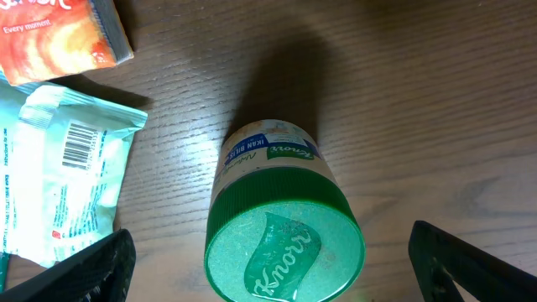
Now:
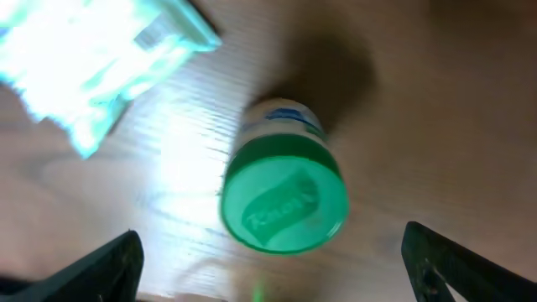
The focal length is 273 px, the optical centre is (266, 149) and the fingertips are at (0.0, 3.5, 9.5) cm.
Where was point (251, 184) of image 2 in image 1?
[231, 252]
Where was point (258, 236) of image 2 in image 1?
[282, 298]
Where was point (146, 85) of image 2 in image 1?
[113, 189]
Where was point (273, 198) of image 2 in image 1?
[265, 256]
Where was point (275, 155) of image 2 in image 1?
[235, 214]
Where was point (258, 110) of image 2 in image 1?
[226, 153]
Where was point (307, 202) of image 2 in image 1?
[305, 243]
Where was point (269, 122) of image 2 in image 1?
[227, 169]
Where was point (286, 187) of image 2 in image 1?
[272, 239]
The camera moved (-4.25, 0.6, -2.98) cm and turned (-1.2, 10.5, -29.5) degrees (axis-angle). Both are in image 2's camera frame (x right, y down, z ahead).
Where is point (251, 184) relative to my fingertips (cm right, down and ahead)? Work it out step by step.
Match in image 1: (231, 252)
Lens distortion: small
With the camera's turn undone = (231, 252) rotated by (1.2, -10.5, 29.5) degrees = (133, 206)
Parallax in x = 133 − 251 = -118 px
Pixels from centre = 133 − 266 = -133 px
Depth = (focal length × move right − pixels from centre × move ahead) ÷ parallax = (273 × (-4.25) − (-133) × (-2.98)) ÷ (-118) = (-1160.25 − 396.34) ÷ (-118) = -1556.59 ÷ (-118) = 13.2 cm
Right of the camera = (x − centre x) × depth ÷ focal length = (251 − 266) × 13.2 ÷ 273 = -0.7 cm
Down from the camera = (y − centre y) × depth ÷ focal length = (184 − 149) × 13.2 ÷ 273 = 1.7 cm
From the fingertips = (right, down, depth) − fingertips = (-0.7, 1.7, 13.2) − (0.0, 3.5, 9.5) = (-0.7, -1.8, 3.7) cm
Between the fingers? no
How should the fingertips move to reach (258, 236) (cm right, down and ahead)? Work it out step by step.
Match in image 1: (282, 298)
Lens distortion: small
With the camera's turn undone = (282, 298) rotated by (1.2, -10.5, 29.5) degrees = (158, 271)
Parallax in x = 158 − 258 = -100 px
Pixels from centre = 158 − 266 = -108 px
Depth = (focal length × move right − pixels from centre × move ahead) ÷ parallax = (273 × (-4.25) − (-108) × (-2.98)) ÷ (-100) = (-1160.25 − 321.84) ÷ (-100) = -1482.09 ÷ (-100) = 14.8 cm
Right of the camera = (x − centre x) × depth ÷ focal length = (258 − 266) × 14.8 ÷ 273 = -0.4 cm
Down from the camera = (y − centre y) × depth ÷ focal length = (236 − 149) × 14.8 ÷ 273 = 4.7 cm
From the fingertips = (right, down, depth) − fingertips = (-0.4, 4.7, 14.8) − (0.0, 3.5, 9.5) = (-0.4, 1.2, 5.3) cm
Between the fingers? no
